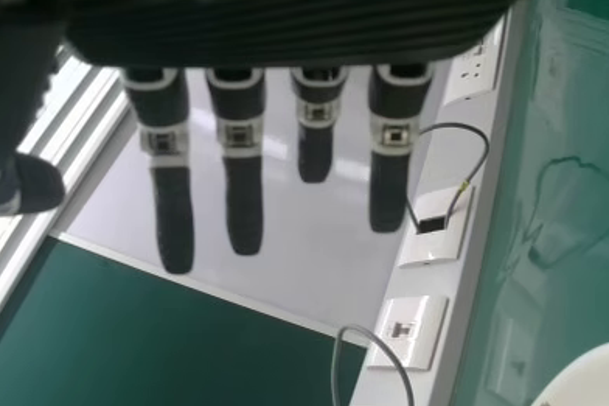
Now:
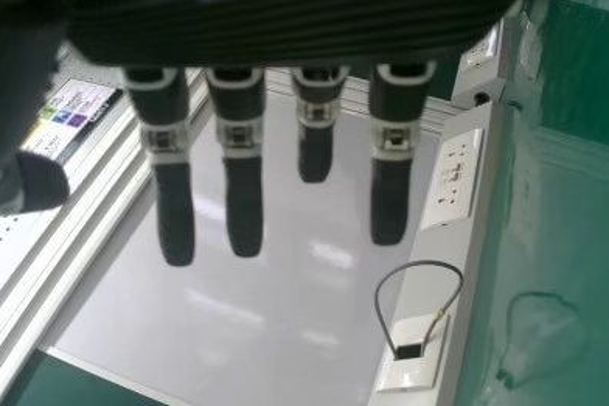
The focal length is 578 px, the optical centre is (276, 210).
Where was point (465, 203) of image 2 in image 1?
[489, 75]
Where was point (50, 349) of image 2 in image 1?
[62, 234]
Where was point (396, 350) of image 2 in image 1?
[419, 224]
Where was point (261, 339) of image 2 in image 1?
[278, 217]
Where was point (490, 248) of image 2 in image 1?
[516, 115]
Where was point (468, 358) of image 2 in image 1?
[494, 228]
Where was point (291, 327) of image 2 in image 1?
[309, 204]
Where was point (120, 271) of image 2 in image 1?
[131, 153]
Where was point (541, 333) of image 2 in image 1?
[575, 175]
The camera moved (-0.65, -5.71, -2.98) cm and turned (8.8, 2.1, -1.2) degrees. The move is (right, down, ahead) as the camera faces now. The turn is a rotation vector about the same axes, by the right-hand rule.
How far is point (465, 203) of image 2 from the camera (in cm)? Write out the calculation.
In image 1: (489, 75)
Lens distortion: too large to triangulate
Estimated depth ≈ 90.0 cm
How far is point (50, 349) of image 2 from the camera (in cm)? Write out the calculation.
In image 1: (62, 234)
Lens distortion: too large to triangulate
Estimated depth ≈ 82.5 cm
